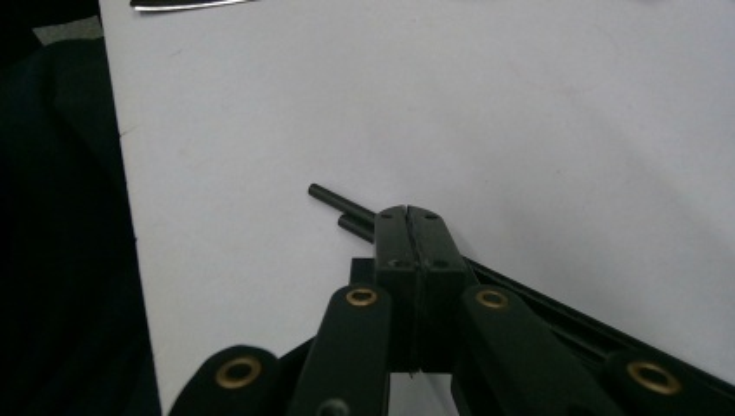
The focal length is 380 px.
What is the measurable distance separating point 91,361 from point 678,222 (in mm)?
270

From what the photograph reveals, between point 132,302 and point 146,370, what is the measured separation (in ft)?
0.14

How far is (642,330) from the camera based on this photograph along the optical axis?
3.69 inches

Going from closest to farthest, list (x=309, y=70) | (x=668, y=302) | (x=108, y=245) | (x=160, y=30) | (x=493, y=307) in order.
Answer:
(x=493, y=307) → (x=668, y=302) → (x=309, y=70) → (x=160, y=30) → (x=108, y=245)

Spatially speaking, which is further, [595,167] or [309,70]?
[309,70]

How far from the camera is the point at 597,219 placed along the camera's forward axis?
0.11 meters

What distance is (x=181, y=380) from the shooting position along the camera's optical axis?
0.342ft

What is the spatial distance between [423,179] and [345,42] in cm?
7.4

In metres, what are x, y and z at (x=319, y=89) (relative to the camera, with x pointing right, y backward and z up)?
(-0.018, -0.147, 0.046)

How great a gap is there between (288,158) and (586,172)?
9.7 centimetres

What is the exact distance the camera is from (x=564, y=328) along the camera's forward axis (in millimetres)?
82

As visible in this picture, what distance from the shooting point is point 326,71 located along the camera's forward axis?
150 millimetres

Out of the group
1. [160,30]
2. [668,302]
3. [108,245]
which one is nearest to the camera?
[668,302]

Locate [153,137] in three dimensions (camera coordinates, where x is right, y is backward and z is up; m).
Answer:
(-0.084, -0.148, 0.028)

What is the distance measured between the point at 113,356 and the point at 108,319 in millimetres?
21

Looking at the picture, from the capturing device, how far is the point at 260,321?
10.8cm

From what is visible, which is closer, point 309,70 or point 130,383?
point 309,70

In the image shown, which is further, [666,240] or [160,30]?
[160,30]

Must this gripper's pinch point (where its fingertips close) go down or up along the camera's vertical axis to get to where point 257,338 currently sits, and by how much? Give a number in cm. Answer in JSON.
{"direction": "down", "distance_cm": 3.0}

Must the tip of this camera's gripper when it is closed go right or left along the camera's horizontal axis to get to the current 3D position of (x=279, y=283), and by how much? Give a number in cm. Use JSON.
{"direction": "left", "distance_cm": 3.5}

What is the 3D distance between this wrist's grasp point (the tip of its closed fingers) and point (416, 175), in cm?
2.1

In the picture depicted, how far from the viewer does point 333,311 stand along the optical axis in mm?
65

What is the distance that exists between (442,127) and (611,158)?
53 mm

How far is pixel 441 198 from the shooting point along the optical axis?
0.388 ft

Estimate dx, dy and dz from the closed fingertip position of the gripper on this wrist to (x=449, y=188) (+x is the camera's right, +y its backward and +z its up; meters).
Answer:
(0.017, -0.007, 0.013)

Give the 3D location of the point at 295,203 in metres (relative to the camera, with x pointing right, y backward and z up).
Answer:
(-0.024, -0.125, 0.001)

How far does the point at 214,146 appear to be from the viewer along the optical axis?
14.1 cm
